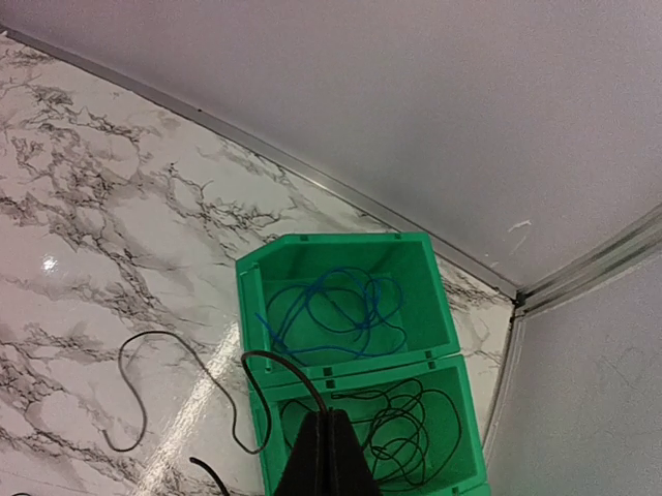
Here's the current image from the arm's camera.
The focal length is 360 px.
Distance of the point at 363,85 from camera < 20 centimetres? No.
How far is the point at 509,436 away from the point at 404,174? 35.3 centimetres.
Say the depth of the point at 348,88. 34.0 centimetres.
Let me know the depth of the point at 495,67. 25.6 centimetres.
